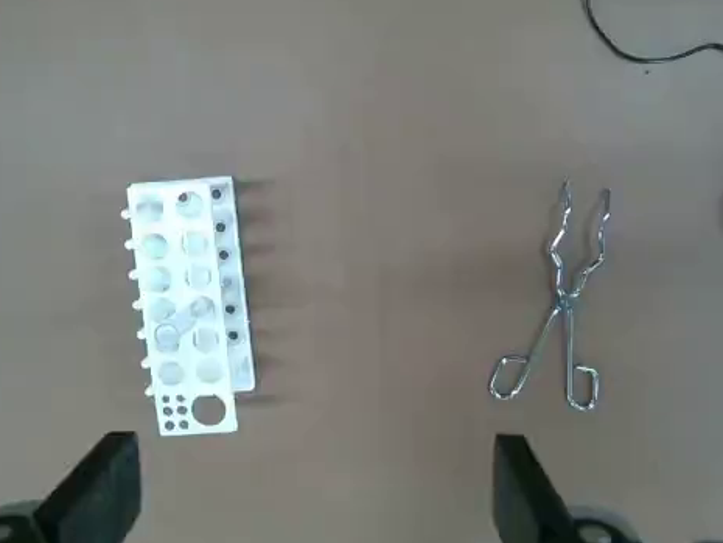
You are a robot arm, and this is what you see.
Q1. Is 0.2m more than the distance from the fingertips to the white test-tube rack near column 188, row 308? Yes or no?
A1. No

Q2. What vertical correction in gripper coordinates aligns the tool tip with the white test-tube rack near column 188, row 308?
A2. Down 0.048m

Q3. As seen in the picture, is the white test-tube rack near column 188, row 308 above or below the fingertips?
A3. Above

